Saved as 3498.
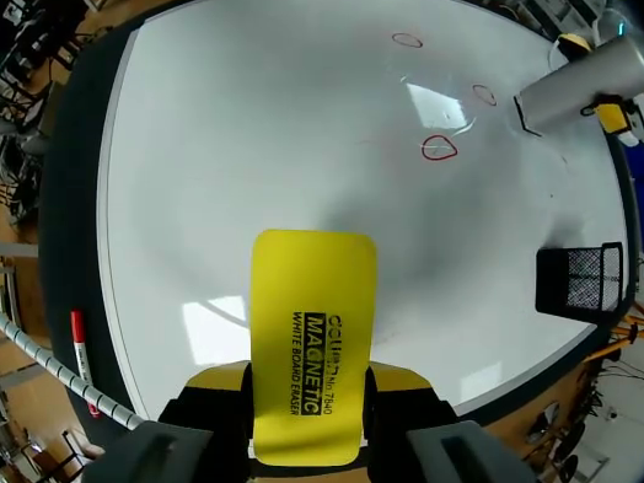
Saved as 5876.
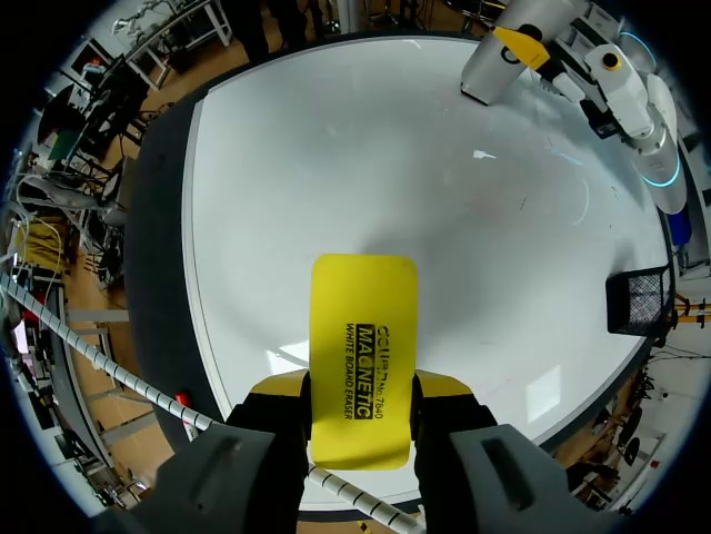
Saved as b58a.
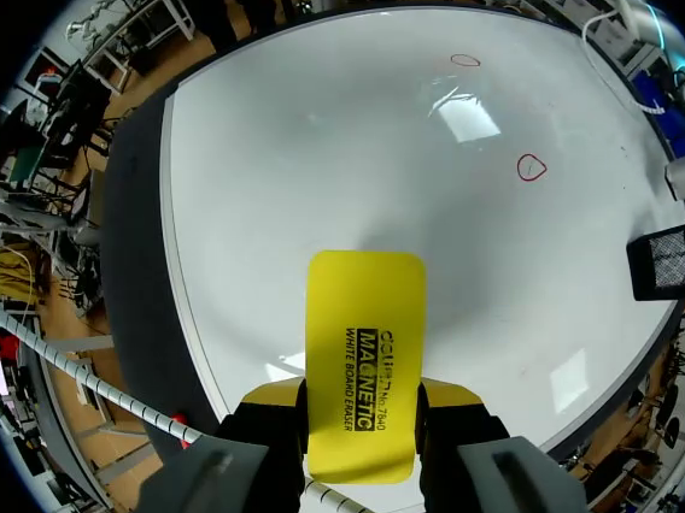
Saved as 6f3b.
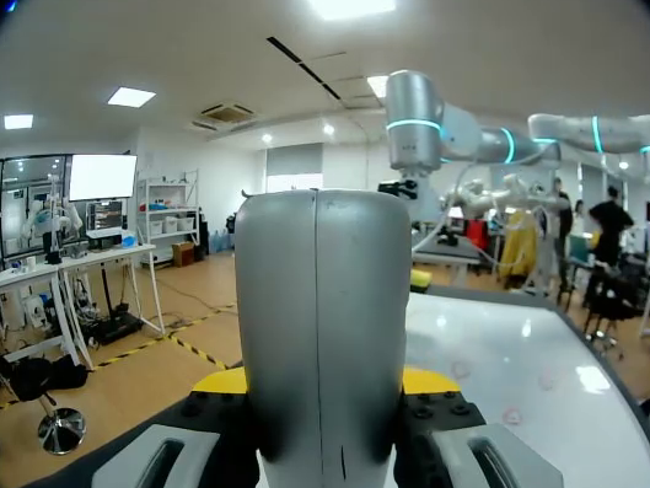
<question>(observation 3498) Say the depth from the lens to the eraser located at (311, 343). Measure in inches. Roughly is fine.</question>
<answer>Looks like 3 in.</answer>
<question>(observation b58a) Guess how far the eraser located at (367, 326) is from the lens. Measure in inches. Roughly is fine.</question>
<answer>Depth: 4 in.</answer>
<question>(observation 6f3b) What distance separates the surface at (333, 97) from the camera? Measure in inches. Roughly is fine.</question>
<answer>The depth is 132 in.</answer>
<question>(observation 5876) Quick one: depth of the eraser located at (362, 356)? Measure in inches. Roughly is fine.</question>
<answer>4 in.</answer>
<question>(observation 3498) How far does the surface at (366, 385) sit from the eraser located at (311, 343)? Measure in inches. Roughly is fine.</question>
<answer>approx 1 in</answer>
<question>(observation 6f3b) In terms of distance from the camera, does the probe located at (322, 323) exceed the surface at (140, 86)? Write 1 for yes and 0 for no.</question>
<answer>0</answer>
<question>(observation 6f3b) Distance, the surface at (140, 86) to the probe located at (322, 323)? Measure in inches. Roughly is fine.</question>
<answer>Close to 147 in.</answer>
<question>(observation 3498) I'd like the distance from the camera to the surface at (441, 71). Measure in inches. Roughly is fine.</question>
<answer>About 9 in.</answer>
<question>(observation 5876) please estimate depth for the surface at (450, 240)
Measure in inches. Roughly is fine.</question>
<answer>The camera is 7 in from the surface at (450, 240).</answer>
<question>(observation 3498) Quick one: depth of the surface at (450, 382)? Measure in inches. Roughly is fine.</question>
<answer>About 8 in from the camera.</answer>
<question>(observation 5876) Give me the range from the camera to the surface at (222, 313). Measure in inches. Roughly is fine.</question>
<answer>The depth is 7 in.</answer>
